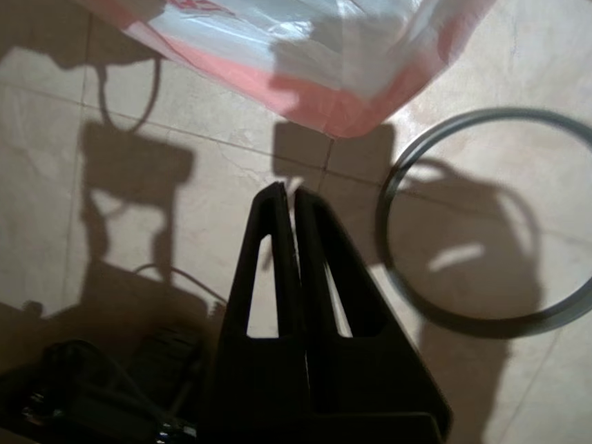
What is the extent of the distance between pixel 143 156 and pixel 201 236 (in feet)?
0.400

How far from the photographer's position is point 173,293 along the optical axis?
0.578m

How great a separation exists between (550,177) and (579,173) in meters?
0.026

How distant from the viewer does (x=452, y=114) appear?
0.472m

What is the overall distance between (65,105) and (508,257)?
1.804ft

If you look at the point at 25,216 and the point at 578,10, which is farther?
the point at 25,216

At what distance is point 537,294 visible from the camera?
514mm

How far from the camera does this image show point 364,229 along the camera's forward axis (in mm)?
519

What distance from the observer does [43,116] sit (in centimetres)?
53.3

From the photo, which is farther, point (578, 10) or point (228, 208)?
point (228, 208)

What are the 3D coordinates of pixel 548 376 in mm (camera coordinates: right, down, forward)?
(289, 179, 538)

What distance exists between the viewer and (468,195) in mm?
493

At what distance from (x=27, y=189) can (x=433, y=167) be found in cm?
51.5

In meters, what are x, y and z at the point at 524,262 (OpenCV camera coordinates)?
(0.246, 0.044, 0.505)

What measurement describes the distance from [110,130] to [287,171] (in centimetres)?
22.4

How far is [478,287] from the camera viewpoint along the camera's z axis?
0.520m

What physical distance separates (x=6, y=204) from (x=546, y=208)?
668 millimetres

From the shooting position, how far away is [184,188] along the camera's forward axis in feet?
1.754

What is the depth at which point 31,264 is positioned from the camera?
599 millimetres

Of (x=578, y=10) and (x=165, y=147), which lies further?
(x=165, y=147)

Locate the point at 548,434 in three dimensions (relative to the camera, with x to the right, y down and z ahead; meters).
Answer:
(0.301, 0.255, 0.558)
